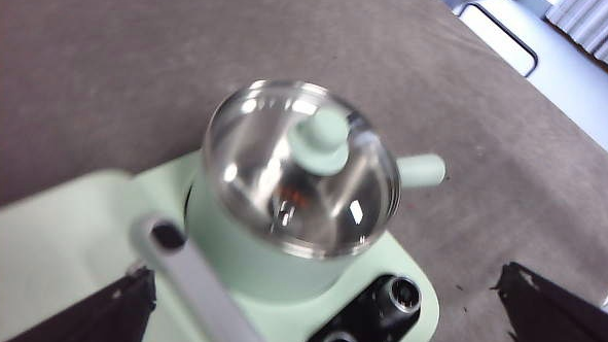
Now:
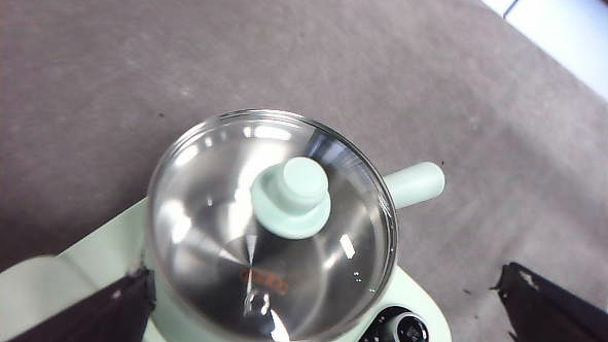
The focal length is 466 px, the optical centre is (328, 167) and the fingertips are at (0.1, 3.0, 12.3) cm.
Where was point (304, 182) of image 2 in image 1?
[331, 128]
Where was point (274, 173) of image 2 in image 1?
[307, 120]
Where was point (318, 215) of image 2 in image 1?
[337, 159]
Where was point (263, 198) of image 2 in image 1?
[296, 140]
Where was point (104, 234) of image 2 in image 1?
[161, 172]
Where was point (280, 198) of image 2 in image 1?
[310, 137]
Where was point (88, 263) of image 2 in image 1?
[149, 188]
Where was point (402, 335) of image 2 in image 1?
[396, 292]
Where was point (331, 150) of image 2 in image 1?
[353, 123]
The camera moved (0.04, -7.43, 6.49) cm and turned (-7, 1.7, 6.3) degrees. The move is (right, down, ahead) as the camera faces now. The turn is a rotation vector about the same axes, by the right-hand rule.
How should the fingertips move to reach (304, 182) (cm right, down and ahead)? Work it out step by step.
Match in image 1: (331, 128)
Lens distortion: small
Without the rotation = (331, 128) rotated by (7, -1.7, -6.3) degrees = (310, 71)
Shift in y = 71 − 182 = -111 px
Pixels from centre = 71 − 167 = -96 px
Depth = (focal length × move down − pixels from centre × move ahead) ÷ shift = (466 × (-7.43) − (-96) × 6.49) ÷ (-111) = (-3462.38 − (-623.04)) ÷ (-111) = -2839.34 ÷ (-111) = 25.6 cm
Right of the camera = (x − centre x) × depth ÷ focal length = (304 − 328) × 25.6 ÷ 466 = -1.3 cm
Down from the camera = (y − centre y) × depth ÷ focal length = (182 − 167) × 25.6 ÷ 466 = 0.8 cm
Offset = (right, down, depth) − fingertips = (-1.3, 0.8, 25.6) − (0.1, 3.0, 12.3) = (-1.4, -2.2, 13.3) cm
Would the fingertips close on that exact spot? no
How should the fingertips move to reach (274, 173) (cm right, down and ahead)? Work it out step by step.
Match in image 1: (307, 120)
Lens distortion: small
Without the rotation = (307, 120) rotated by (7, -1.7, -6.3) degrees = (284, 65)
Shift in y = 65 − 173 = -108 px
Pixels from centre = 65 − 167 = -102 px
Depth = (focal length × move down − pixels from centre × move ahead) ÷ shift = (466 × (-7.43) − (-102) × 6.49) ÷ (-108) = (-3462.38 − (-661.98)) ÷ (-108) = -2800.4 ÷ (-108) = 25.9 cm
Right of the camera = (x − centre x) × depth ÷ focal length = (274 − 328) × 25.9 ÷ 466 = -3.0 cm
Down from the camera = (y − centre y) × depth ÷ focal length = (173 − 167) × 25.9 ÷ 466 = 0.3 cm
Offset = (right, down, depth) − fingertips = (-3.0, 0.3, 25.9) − (0.1, 3.0, 12.3) = (-3.1, -2.7, 13.6) cm
Would the fingertips close on that exact spot? no
